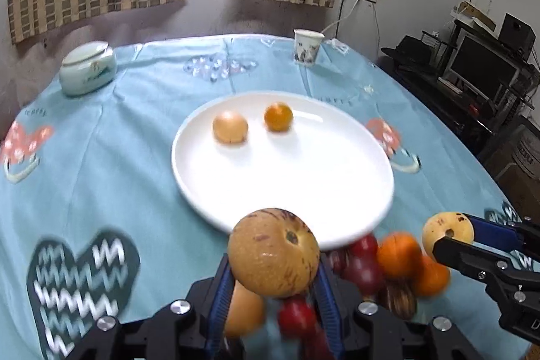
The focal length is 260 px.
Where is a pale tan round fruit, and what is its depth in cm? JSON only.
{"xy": [272, 248], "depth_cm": 9.8}
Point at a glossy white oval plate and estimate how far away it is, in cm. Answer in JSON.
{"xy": [325, 170], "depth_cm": 30.8}
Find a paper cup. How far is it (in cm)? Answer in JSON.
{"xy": [306, 41], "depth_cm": 50.9}
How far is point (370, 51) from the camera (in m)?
1.22
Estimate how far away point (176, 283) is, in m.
0.20
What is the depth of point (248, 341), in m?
0.17
